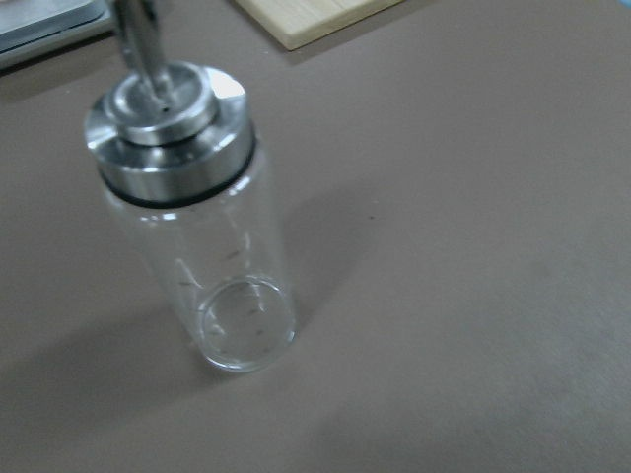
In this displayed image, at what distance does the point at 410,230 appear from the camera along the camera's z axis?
30.9cm

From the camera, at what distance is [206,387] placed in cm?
25.9

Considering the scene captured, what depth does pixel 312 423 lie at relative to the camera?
0.806ft

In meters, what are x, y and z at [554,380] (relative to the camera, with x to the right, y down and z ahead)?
(0.131, 0.080, 0.251)

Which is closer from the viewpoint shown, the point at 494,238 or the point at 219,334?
the point at 219,334

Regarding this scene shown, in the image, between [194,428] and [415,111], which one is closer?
[194,428]

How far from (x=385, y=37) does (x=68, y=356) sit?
1.202 ft

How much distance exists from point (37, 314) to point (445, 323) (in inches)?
10.01

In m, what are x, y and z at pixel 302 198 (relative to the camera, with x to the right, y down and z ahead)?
(-0.010, -0.026, 0.328)

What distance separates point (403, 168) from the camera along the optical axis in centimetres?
33.8

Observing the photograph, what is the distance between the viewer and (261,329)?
0.23 meters

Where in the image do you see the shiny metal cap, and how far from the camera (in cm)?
[169, 118], 13.6 cm

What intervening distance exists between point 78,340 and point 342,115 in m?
0.25

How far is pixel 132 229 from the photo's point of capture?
16.3cm

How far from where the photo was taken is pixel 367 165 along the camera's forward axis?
0.34m

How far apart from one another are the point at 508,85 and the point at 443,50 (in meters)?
0.07

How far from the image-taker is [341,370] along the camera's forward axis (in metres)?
0.26

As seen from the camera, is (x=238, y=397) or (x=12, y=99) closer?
(x=238, y=397)
